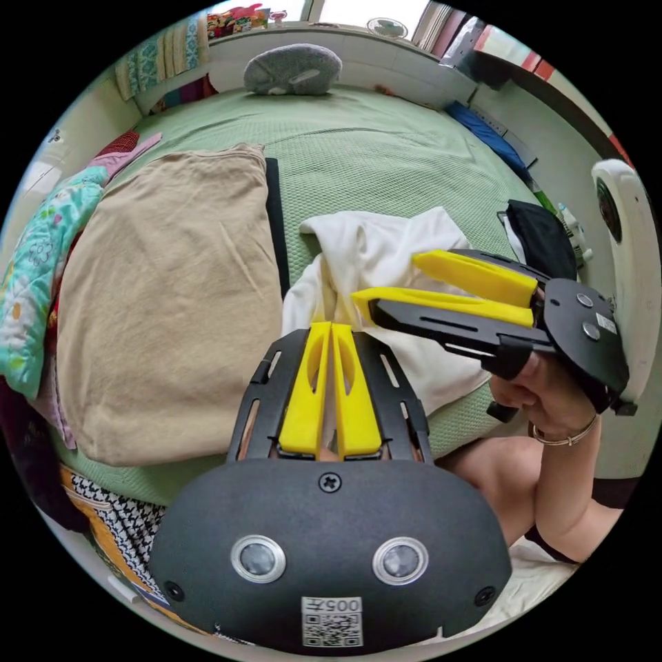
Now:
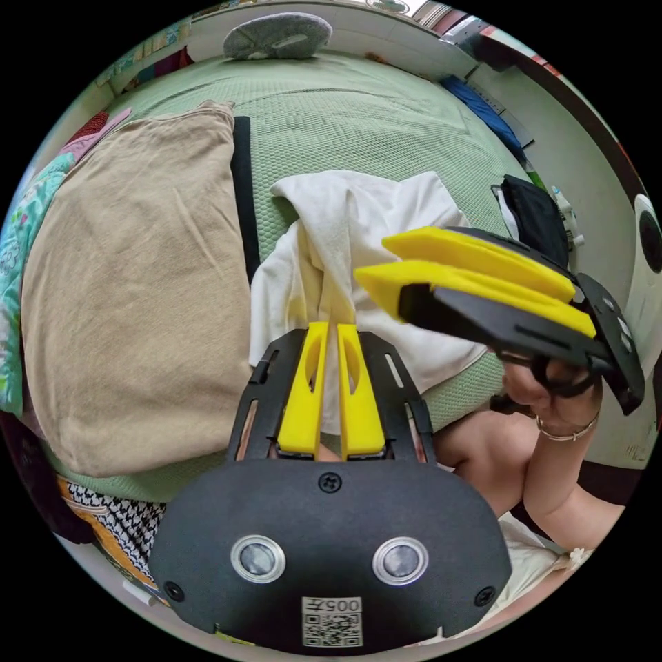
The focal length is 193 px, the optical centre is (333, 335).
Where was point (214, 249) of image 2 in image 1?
[256, 277]
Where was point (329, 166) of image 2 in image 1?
[348, 207]
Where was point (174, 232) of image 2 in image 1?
[221, 260]
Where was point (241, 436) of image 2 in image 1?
on the gripper
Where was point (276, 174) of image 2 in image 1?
[303, 213]
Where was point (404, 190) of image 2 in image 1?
[414, 226]
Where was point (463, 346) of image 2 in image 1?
[473, 367]
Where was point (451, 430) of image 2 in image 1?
[463, 454]
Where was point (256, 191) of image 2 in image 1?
[286, 228]
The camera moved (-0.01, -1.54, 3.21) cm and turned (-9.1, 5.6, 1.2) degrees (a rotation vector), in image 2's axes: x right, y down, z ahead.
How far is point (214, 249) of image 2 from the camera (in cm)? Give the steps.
Match in image 1: (256, 277)
Lens distortion: too large to triangulate
Depth ≈ 13.3 cm
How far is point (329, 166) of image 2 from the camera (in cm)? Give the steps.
Match in image 1: (348, 207)
Lens distortion: too large to triangulate
Depth ≈ 23.9 cm
